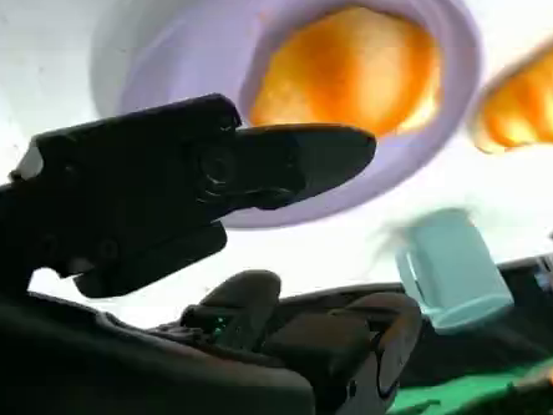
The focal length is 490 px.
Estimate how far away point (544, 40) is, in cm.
29.3
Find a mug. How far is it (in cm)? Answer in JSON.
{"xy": [452, 268], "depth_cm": 45.9}
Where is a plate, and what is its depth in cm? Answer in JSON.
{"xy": [165, 42], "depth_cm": 19.7}
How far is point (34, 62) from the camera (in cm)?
20.9
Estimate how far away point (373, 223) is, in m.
0.451
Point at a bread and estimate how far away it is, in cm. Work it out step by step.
Pixel: (350, 70)
Endpoints: (268, 62), (439, 79)
Span in the image = sqrt((439 - 268)^2 + (79 - 62)^2) = 172 px
Real span ≈ 8.9 cm
Distance from the camera = focal length * real span / span in the image = 490 * 8.9 / 172 = 25.4 cm
